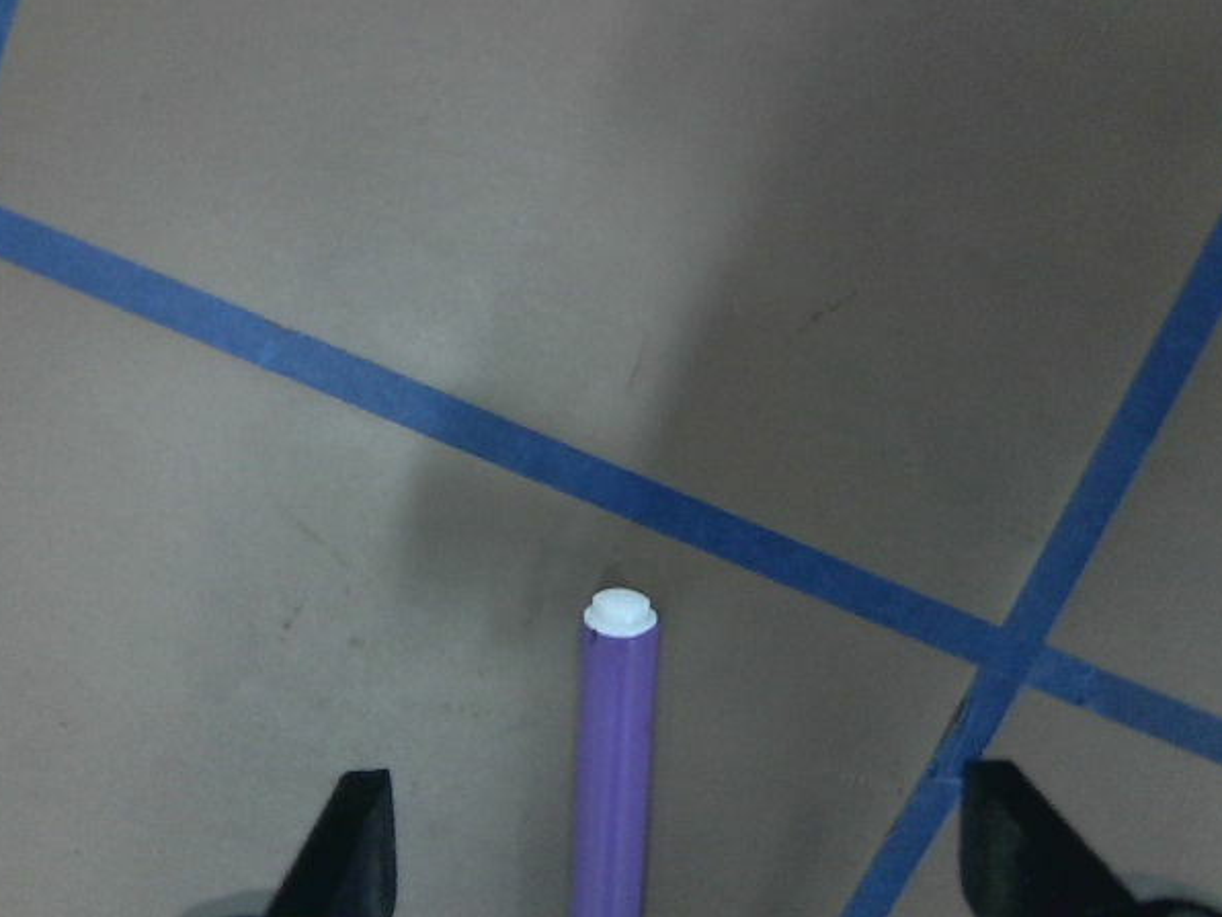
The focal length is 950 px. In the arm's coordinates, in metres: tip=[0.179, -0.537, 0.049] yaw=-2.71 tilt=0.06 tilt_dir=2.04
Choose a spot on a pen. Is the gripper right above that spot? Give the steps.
Pen: at (614, 774)
Spot straight below the gripper: (657, 684)
Gap right in the picture ≈ -0.009 m
Gap up in the picture ≈ -0.020 m
Picture right, in the arm's axes = (cos(yaw), sin(yaw)) = (cos(-2.71), sin(-2.71)) = (-0.908, -0.418)
Picture up, in the arm's axes = (-sin(yaw), cos(yaw)) = (0.418, -0.908)
Move = gap right × picture right + gap up × picture up = -0.009 × (-0.908, -0.418) + (-0.020) × (0.418, -0.908) = (0.000, 0.022) m
Goal = tip + move = (0.179, -0.537) + (0.000, 0.022) = (0.179, -0.515) m
Length of the move = √(0.000² + 0.022²) = 0.022 m
Lined up (within 0.02 m)? 0.022 ≥ 0.02, so no
